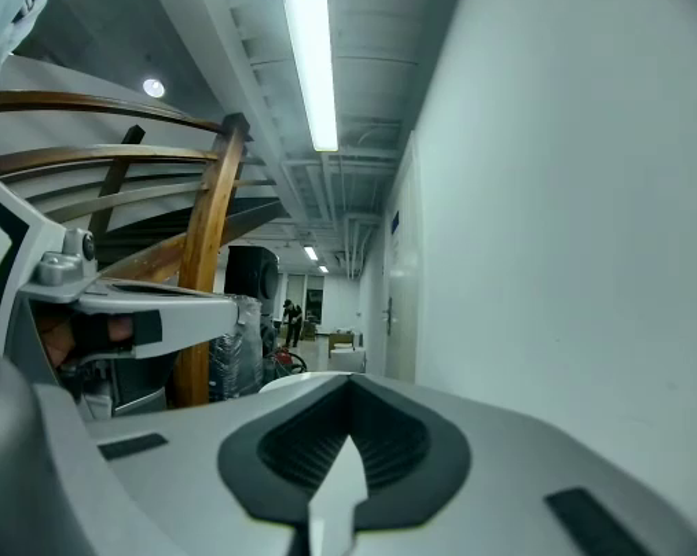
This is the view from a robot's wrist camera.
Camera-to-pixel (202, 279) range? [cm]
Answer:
90.1 centimeters
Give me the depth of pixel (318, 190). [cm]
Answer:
202.7 centimeters
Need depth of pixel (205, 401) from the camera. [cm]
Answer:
85.5 centimeters
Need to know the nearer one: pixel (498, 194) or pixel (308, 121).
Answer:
pixel (498, 194)
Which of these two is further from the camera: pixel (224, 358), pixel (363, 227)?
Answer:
pixel (363, 227)
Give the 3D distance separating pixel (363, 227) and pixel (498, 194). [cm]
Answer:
240.5 centimeters
